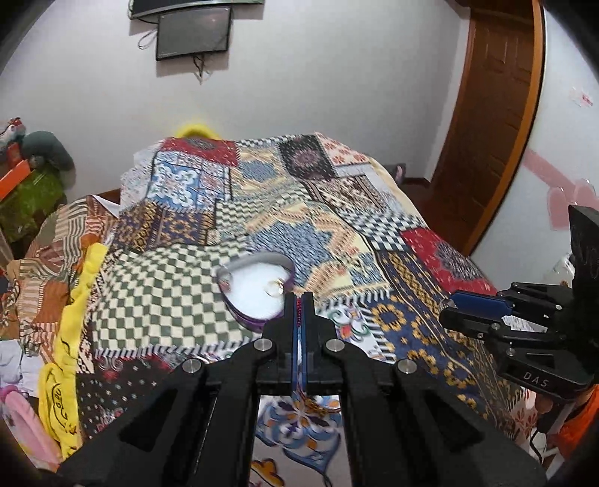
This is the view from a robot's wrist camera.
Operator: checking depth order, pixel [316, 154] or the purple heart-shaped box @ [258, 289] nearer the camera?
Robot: The purple heart-shaped box @ [258, 289]
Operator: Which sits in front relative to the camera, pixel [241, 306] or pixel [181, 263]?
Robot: Pixel [241, 306]
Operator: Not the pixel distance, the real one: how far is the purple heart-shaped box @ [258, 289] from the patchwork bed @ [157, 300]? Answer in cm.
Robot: Approx. 14.2 cm
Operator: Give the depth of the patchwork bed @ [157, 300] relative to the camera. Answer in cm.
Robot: Approx. 25.7 cm
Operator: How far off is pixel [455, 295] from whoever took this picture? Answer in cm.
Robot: Approx. 16.0 cm
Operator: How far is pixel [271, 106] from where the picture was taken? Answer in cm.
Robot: Approx. 122.9 cm
